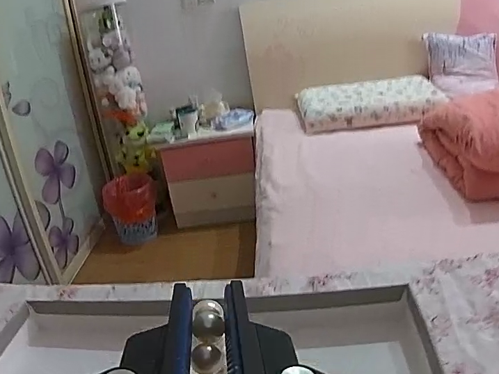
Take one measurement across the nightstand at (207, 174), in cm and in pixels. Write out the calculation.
Real span ≈ 46.1 cm
Opposite edges: (202, 131), (213, 223)
Span in pixels = √((213 − 202)² + (223 − 131)²) = 93 px
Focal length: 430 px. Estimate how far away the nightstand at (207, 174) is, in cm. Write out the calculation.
Depth = focal length × real span / span in pixels = 430 × 46.1 / 93 = 213.2 cm
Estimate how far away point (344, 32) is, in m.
1.968
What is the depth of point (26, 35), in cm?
169.3
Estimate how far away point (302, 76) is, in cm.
207.1
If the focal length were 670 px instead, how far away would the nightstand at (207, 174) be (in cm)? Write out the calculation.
Depth = focal length × real span / span in pixels = 670 × 46.1 / 93 = 332.1 cm
